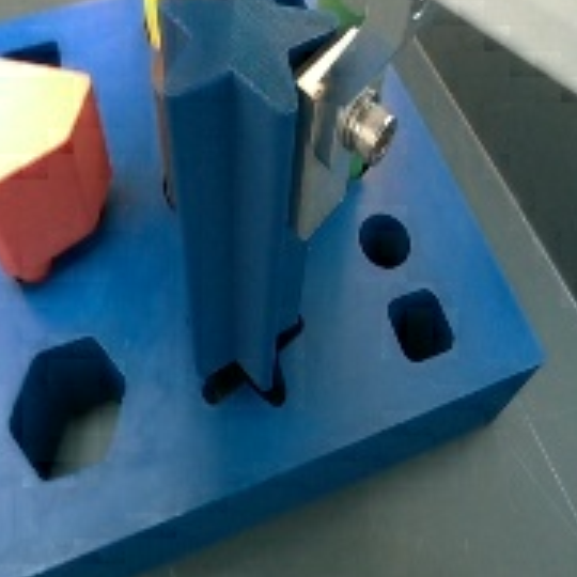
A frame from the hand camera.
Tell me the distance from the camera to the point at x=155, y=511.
The distance from the camera to the point at x=155, y=511 comes out to 0.172 metres.
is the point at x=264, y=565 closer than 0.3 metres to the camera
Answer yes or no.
yes
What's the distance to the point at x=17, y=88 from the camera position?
The camera sees the point at x=17, y=88 at a depth of 0.177 metres.
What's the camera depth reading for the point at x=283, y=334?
The picture puts the point at x=283, y=334 at a depth of 0.206 metres.
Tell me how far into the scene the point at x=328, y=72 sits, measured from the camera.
In this image, the depth of the point at x=328, y=72 is roughly 0.114 metres.
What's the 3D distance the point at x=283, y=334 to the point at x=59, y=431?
The point at x=283, y=334 and the point at x=59, y=431 are 0.110 metres apart.
